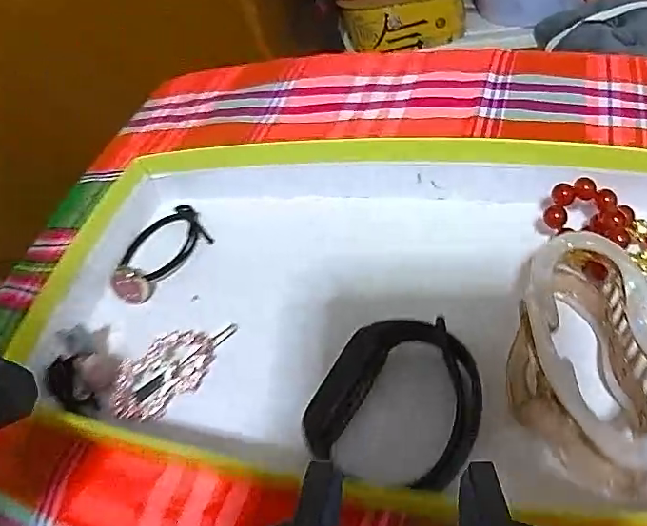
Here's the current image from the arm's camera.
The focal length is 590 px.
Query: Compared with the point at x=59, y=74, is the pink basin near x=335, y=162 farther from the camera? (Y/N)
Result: This photo doesn't show any pink basin.
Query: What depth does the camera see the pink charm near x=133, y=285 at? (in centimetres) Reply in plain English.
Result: Somewhere near 27.0 cm.
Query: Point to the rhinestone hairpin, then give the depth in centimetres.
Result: x=172, y=372, 24.3 cm
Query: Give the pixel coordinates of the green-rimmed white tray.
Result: x=401, y=153
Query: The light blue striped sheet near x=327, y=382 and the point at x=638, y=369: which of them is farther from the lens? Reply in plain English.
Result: I can't find the light blue striped sheet in this picture.
